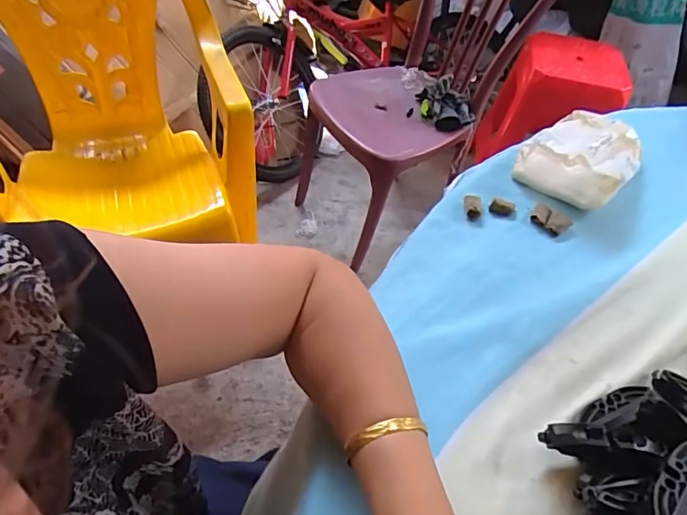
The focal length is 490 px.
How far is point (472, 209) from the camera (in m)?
0.488
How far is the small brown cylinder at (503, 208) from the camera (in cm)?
49.4
